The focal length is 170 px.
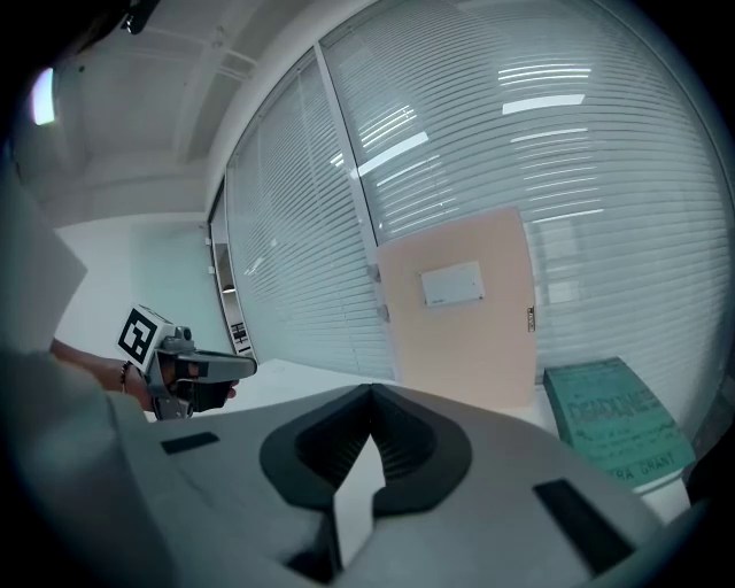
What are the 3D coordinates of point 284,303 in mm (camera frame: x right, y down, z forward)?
(-352, 38, 683)

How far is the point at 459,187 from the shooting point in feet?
0.927

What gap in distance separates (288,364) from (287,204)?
67.3 centimetres

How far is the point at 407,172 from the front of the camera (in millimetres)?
333

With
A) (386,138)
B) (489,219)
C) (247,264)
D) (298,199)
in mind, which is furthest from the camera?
(247,264)

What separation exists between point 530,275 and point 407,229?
0.250 meters

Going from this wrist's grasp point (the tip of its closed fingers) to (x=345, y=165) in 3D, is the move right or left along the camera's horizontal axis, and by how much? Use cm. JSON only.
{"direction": "left", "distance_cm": 5.4}

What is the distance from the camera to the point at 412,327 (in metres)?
0.298

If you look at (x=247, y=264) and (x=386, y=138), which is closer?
(x=386, y=138)

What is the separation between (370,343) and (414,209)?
35.9 cm

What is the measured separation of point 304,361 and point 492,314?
0.686m

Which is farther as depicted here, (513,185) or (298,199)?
(298,199)

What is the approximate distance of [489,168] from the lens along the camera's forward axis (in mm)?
242

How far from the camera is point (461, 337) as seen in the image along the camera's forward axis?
251 millimetres

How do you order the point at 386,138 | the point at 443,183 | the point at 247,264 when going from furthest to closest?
the point at 247,264
the point at 386,138
the point at 443,183

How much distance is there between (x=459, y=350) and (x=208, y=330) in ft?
7.134

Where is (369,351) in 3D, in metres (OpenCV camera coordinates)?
(0.002, 0.165, 0.484)

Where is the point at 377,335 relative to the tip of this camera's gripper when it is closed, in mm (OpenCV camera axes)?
(30, 58, 352)

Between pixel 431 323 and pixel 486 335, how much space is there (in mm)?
88

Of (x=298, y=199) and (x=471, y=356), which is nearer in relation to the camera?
(x=471, y=356)

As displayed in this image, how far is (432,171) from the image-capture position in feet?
0.994

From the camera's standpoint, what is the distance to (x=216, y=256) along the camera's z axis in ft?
5.142

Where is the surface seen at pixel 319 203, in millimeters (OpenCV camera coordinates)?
(-150, -280, 489)

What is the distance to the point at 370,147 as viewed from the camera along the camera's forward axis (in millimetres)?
364

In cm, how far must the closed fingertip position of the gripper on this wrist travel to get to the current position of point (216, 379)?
17.2

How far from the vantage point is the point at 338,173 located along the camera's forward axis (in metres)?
0.434

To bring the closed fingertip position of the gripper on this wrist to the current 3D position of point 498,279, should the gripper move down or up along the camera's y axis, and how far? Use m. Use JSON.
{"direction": "up", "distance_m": 0.074}
